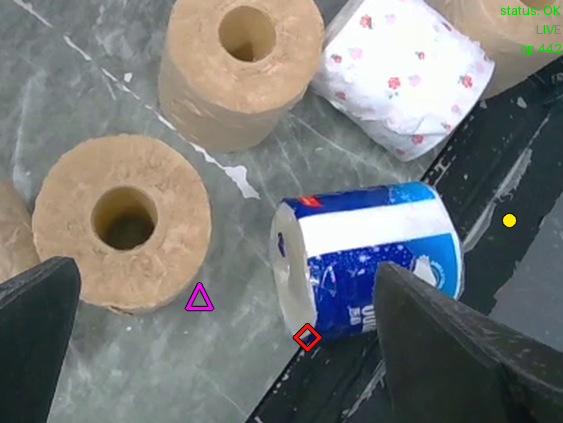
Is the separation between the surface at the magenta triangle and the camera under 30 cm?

No

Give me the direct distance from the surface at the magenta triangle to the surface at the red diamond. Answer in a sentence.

The segment joining the surface at the magenta triangle and the surface at the red diamond has a length of 10.1 cm.

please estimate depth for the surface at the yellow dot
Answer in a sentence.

The surface at the yellow dot appears at a camera distance of 53.6 cm.

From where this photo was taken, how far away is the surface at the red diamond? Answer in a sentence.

The scene depth at the surface at the red diamond is 41.0 cm.

